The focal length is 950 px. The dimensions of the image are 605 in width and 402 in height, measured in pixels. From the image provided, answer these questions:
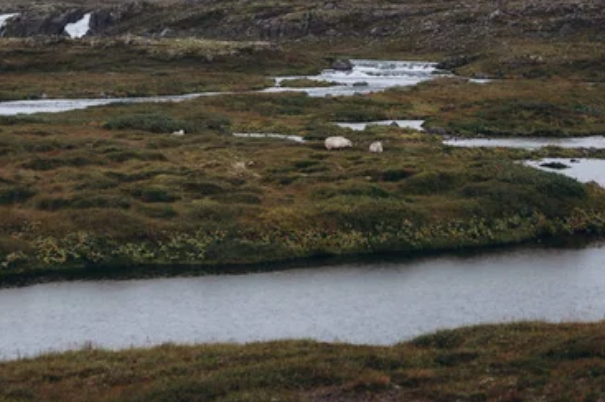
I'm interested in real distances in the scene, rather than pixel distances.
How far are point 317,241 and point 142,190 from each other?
39.1 feet

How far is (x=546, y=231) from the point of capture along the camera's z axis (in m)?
52.6

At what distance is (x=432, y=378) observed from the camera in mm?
29042

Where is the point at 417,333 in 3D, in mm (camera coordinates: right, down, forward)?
(4546, 5218, 37481)

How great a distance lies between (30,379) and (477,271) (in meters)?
23.5

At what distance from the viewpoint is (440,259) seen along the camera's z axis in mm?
48269

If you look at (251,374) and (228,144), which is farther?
(228,144)

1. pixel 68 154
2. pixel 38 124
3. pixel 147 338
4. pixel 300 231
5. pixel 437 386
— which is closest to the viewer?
pixel 437 386

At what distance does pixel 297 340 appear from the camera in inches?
1355

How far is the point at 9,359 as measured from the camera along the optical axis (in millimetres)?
34133

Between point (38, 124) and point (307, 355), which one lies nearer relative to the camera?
point (307, 355)

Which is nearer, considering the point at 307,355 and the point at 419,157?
the point at 307,355

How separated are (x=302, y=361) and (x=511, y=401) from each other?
7133mm

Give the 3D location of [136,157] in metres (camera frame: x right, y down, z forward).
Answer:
(-11.33, -2.98, 65.00)

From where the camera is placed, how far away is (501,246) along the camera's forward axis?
166 feet

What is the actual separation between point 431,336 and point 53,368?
1328 centimetres

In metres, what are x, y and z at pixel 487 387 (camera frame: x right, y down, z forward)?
(5.39, 5.45, 27.78)

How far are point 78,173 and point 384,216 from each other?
19.6m

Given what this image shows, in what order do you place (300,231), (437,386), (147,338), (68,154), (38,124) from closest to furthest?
(437,386) → (147,338) → (300,231) → (68,154) → (38,124)

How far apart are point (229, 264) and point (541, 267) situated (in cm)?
1539

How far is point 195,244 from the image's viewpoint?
48.1 m

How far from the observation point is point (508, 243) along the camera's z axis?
50903 millimetres

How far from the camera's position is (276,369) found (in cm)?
2967
